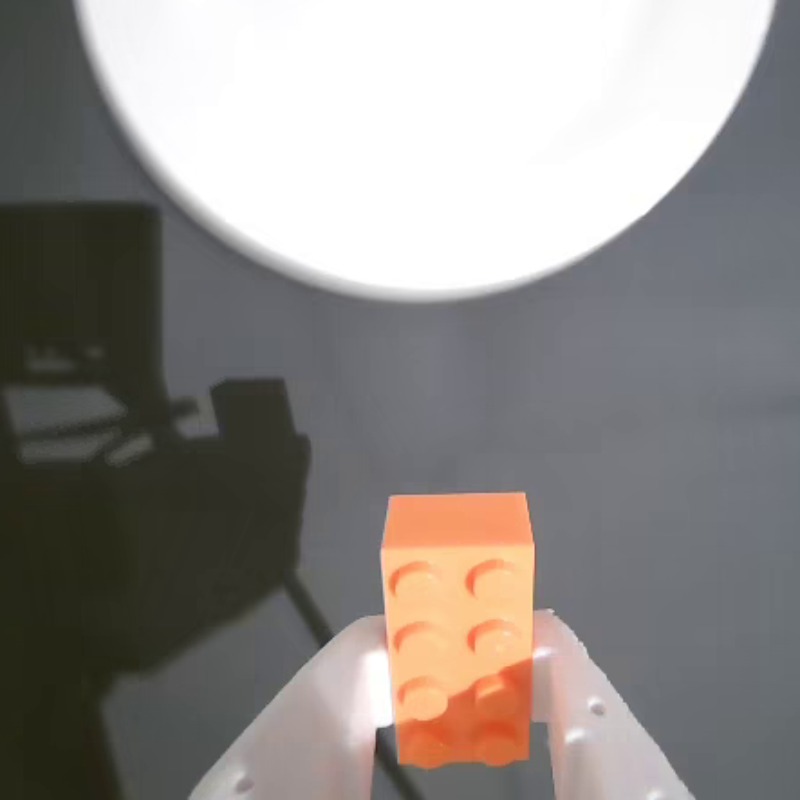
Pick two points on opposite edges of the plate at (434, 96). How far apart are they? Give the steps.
True size ≈ 17.0 cm
Edge pixels: (118, 117), (726, 117)
Size in pixels = 726 − 118 = 608 px
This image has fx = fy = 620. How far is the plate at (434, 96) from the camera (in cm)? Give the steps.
Depth = focal length × true size ÷ size in pixels = 620 × 17.0 ÷ 608 = 17.3 cm
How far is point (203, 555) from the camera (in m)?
0.197
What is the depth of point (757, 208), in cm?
19.3
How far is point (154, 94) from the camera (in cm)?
18.0
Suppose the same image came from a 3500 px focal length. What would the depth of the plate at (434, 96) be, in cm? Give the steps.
Depth = focal length × true size ÷ size in pixels = 3500 × 17.0 ÷ 608 = 97.9 cm
